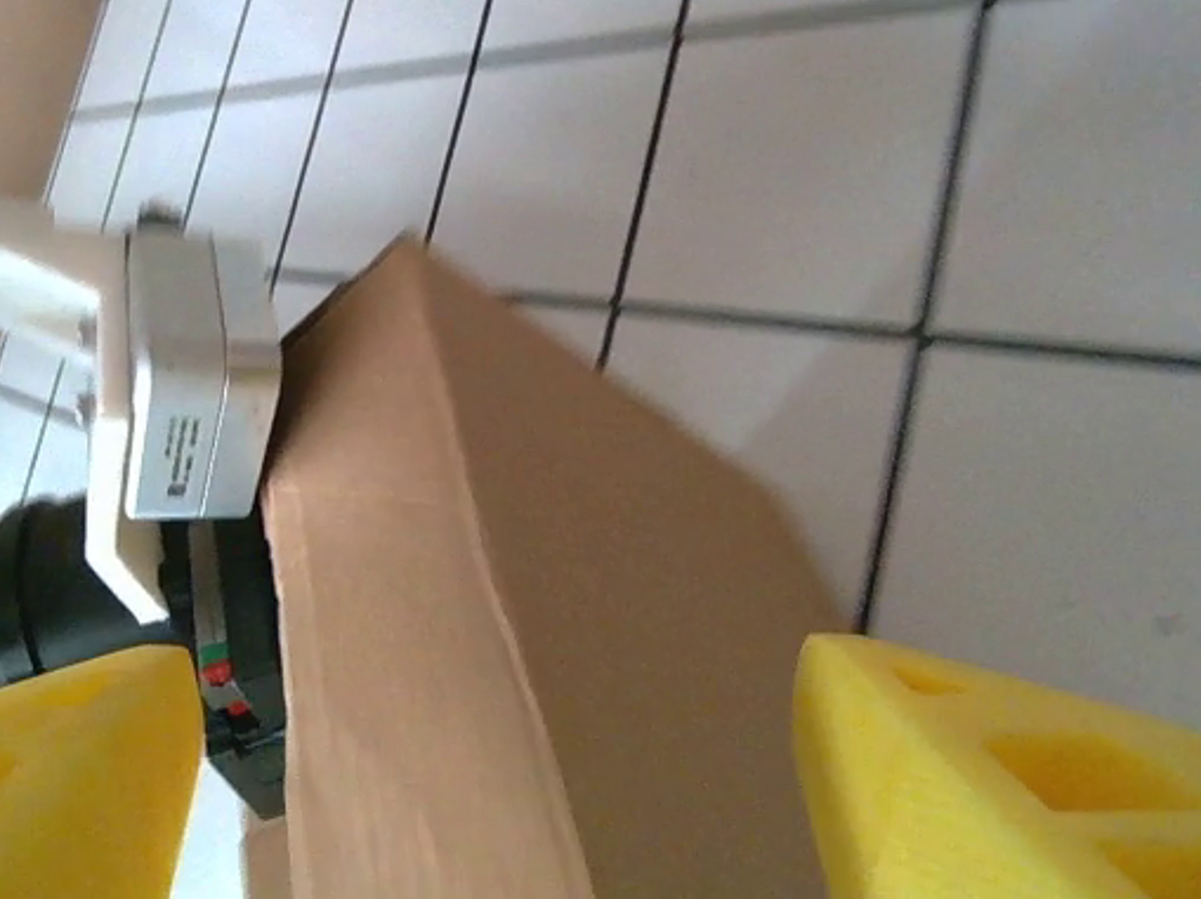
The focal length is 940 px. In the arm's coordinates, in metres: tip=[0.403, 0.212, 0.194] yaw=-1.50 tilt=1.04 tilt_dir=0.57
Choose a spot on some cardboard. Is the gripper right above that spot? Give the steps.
Cardboard: at (548, 607)
Spot straight below the gripper: (972, 707)
Offset right in the image ≈ -0.024 m
Offset up in the image ≈ 0.014 m
Image right, in the arm's axes = (cos(yaw), sin(yaw)) = (cos(-1.50), sin(-1.50)) = (0.071, -0.997)
Image up, in the arm's axes = (-sin(yaw), cos(yaw)) = (0.997, 0.071)
Move = offset right × image right + offset up × image up = -0.024 × (0.071, -0.997) + 0.014 × (0.997, 0.071) = (0.012, 0.025) m
New position = tip + move = (0.403, 0.212) + (0.012, 0.025) = (0.415, 0.237) m
Length of the move = √(0.012² + 0.025²) = 0.028 m
Lined up (within 0.02 m)? 0.028 ≥ 0.02, so no
